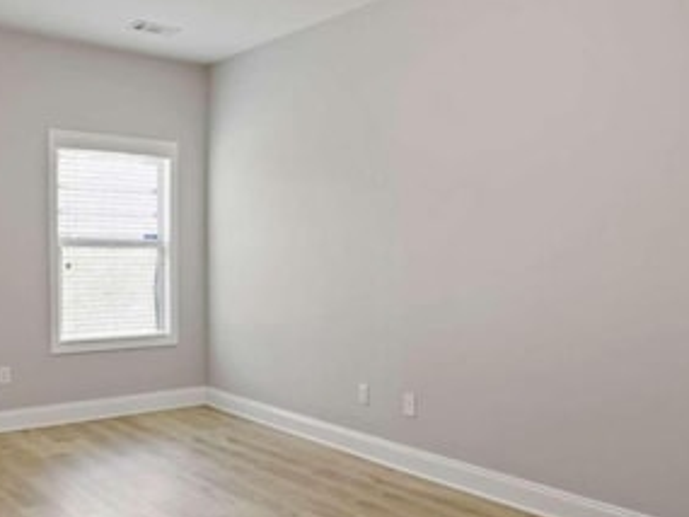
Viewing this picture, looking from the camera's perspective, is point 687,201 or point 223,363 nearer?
point 687,201

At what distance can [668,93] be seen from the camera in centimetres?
296

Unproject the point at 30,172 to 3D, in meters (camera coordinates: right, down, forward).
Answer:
(-2.10, -0.58, 5.13)

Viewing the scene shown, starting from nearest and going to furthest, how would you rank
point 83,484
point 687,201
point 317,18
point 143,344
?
point 687,201 < point 83,484 < point 317,18 < point 143,344

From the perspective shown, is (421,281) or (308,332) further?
(308,332)

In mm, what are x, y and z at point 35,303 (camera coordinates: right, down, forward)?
(-2085, 303, 5166)

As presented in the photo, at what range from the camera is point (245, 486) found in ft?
12.6

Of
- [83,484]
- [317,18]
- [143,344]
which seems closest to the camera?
[83,484]

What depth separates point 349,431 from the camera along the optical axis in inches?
178

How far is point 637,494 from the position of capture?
10.1 feet

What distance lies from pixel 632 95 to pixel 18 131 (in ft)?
12.8

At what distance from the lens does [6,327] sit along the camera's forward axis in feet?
16.6

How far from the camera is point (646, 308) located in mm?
3046

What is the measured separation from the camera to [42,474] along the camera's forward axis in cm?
405

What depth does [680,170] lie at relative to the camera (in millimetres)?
2934

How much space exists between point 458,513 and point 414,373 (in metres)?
0.86

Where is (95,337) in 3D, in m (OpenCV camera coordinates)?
(-1.77, 0.56, 5.45)

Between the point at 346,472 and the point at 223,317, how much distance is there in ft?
6.65

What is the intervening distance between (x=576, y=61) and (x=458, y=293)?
4.18 ft

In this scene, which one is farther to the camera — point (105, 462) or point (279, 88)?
point (279, 88)

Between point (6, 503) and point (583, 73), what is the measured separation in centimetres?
330

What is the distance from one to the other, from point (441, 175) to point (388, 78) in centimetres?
72

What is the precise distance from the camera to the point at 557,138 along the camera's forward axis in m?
3.37
